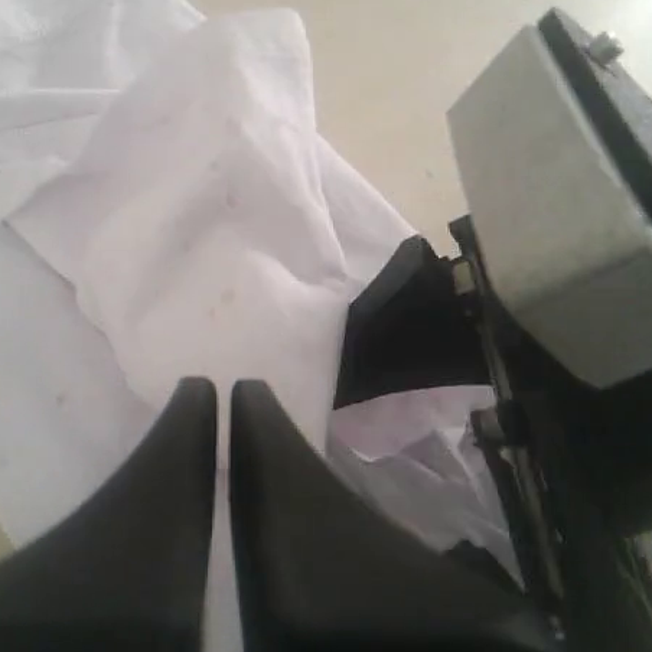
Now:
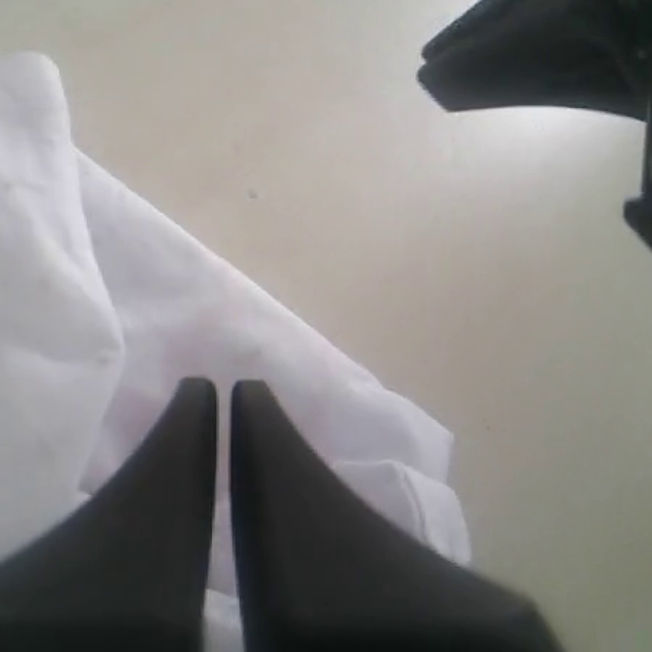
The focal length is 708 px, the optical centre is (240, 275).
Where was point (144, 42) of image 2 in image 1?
[343, 11]
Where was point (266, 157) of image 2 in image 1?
[442, 139]
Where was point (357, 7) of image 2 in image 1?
[541, 1]
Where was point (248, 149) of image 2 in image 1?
[427, 128]
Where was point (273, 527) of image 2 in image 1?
on the gripper
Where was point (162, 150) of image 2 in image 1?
[350, 118]
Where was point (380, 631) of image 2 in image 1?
on the gripper
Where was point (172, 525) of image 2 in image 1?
on the gripper
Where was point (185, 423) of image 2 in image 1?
on the gripper
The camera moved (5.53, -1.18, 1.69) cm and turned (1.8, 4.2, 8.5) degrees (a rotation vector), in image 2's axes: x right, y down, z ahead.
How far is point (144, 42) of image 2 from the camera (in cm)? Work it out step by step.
In image 1: (343, 11)
Lens distortion: small
With the camera's turn undone = (343, 11) rotated by (-1.8, -4.2, -8.5) degrees = (252, 29)
Disparity in x = 252 - 144 = 108 px
Pixels from centre = 252 - 240 = 12 px
Depth = (focal length · move right - pixels from centre · move ahead) / disparity = (708 · 5.53 - 12 · 1.69) / 108 = (3915.24 - 20.28) / 108 = 3894.96 / 108 = 36.1 cm
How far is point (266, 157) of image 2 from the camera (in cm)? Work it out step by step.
In image 1: (442, 139)
Lens distortion: small
With the camera's turn undone = (442, 139) rotated by (-1.8, -4.2, -8.5) degrees = (366, 140)
Disparity in x = 366 - 266 = 100 px
Pixels from centre = 366 - 240 = 126 px
Depth = (focal length · move right - pixels from centre · move ahead) / disparity = (708 · 5.53 - 126 · 1.69) / 100 = (3915.24 - 212.94) / 100 = 3702.3 / 100 = 37.0 cm
